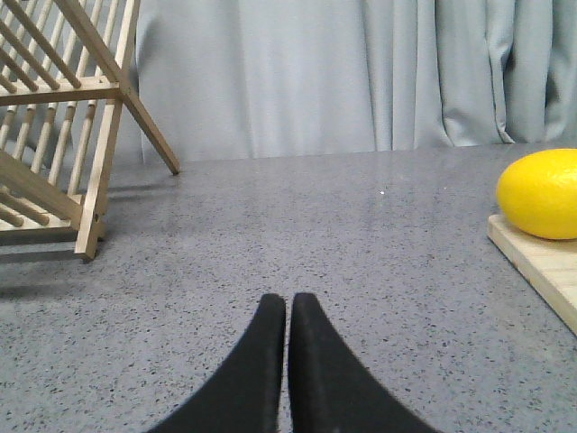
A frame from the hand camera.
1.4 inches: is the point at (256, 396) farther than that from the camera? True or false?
True.
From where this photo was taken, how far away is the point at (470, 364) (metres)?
Roughly 0.242 metres from the viewpoint.
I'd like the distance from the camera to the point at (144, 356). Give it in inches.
The depth is 10.6 inches.
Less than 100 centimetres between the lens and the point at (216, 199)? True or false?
True.
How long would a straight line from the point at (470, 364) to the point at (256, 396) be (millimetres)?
Around 209 millimetres, point to point.
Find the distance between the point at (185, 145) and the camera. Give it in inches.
28.1 inches from the camera.
